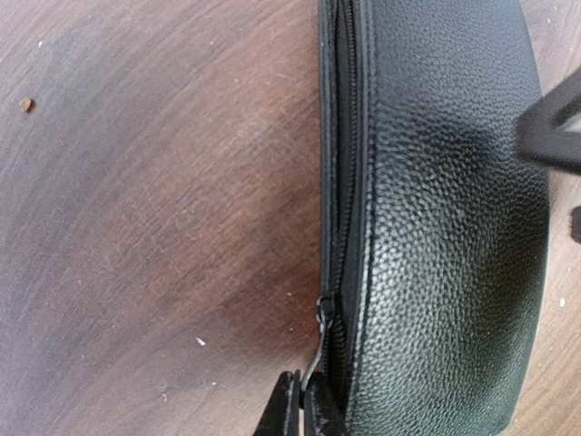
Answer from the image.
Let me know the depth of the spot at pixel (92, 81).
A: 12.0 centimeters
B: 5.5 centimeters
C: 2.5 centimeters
A
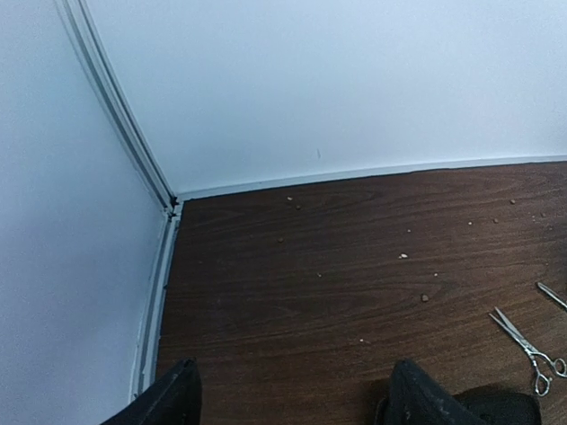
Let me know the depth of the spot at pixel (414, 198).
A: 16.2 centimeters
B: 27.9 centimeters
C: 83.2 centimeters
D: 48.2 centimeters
D
